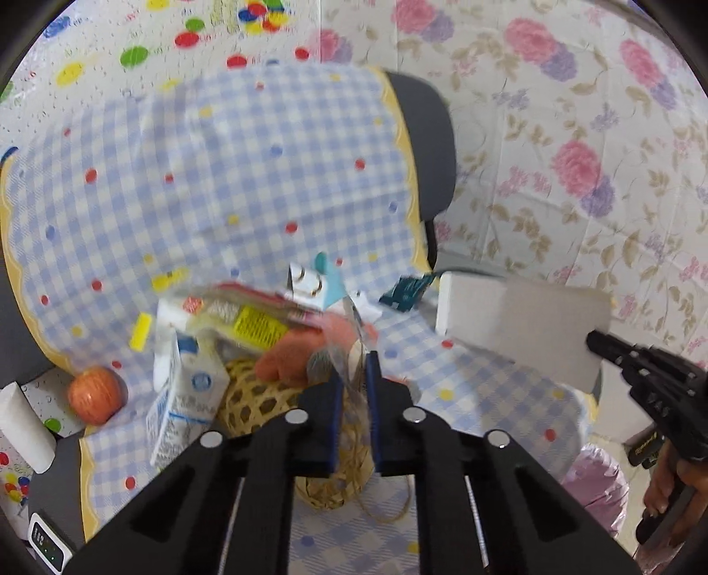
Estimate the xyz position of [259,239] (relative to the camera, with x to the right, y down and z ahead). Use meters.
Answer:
(-0.113, -0.071, 0.310)

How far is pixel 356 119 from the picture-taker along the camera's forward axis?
319 mm

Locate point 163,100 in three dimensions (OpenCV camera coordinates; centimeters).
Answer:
(-20.4, -21.3, 17.9)

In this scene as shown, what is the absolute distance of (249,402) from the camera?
16.1 cm

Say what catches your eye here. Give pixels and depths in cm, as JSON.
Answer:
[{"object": "woven basket", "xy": [261, 398], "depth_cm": 15.8}, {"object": "checked cloth", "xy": [213, 186], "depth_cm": 25.5}]

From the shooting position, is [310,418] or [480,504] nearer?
[480,504]

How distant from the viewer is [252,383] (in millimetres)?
172

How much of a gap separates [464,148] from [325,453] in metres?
0.59

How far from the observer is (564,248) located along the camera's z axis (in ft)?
1.44

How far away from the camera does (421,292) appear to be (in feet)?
1.24

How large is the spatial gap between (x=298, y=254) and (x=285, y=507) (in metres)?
0.33

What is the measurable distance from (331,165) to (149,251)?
24.2cm

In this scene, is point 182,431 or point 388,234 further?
point 388,234

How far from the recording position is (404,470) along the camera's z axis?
2.55 inches

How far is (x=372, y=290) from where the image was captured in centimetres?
41.4

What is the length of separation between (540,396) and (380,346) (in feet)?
0.66

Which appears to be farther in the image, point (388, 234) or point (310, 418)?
point (388, 234)

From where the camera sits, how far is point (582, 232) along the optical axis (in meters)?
0.40
